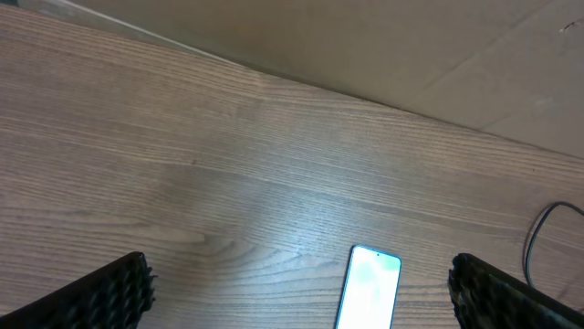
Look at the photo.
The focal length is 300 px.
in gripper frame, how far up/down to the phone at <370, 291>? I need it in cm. 26.3 cm down.
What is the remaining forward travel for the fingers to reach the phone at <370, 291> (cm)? 21.8 cm.
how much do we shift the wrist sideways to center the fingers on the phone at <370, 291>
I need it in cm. 10.7 cm to the right.
